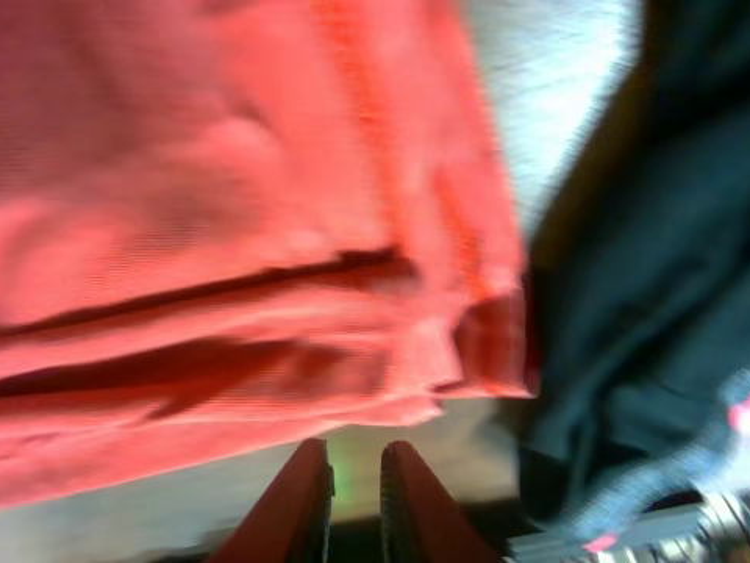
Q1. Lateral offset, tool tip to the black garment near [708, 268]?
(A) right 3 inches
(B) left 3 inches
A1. A

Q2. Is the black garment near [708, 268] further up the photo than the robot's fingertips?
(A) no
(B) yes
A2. B

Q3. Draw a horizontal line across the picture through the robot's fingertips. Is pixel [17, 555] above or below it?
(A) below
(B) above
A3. A

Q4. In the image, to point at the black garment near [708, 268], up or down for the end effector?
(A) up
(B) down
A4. A

